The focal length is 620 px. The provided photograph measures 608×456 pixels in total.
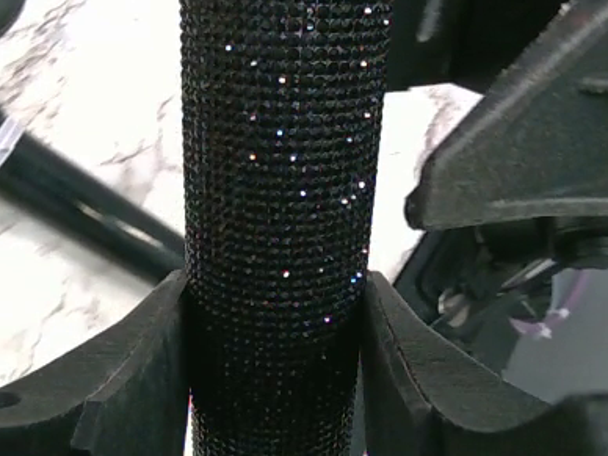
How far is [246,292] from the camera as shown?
0.12 metres

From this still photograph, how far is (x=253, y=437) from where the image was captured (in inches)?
4.96

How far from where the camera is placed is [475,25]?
0.18 meters

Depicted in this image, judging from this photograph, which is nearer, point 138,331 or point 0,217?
point 138,331

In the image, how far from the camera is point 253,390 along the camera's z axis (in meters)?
0.12

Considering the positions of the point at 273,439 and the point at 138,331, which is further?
the point at 273,439

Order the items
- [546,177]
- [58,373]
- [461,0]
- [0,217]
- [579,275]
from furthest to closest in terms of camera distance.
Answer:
[579,275], [0,217], [461,0], [546,177], [58,373]

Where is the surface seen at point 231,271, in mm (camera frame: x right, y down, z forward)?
(-14, 8, 115)

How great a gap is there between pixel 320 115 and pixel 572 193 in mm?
51

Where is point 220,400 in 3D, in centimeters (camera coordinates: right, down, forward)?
(-1.7, 3.5, 12.6)

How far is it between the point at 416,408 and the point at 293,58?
5.7cm

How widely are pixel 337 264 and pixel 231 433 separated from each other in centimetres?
4.3

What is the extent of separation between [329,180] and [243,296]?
27 millimetres

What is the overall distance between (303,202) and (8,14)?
0.907ft

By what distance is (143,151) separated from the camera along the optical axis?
35.4cm

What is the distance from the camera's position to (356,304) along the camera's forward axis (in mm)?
125

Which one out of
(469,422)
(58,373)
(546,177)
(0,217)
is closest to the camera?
(469,422)

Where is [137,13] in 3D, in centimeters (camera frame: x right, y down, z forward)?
(-10.1, -13.0, 36.6)

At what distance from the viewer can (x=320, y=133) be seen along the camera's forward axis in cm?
10.4

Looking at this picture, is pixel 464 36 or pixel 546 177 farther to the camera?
pixel 464 36

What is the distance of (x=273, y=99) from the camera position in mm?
101

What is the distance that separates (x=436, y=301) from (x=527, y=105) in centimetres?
37.8

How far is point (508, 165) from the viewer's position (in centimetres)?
10.2
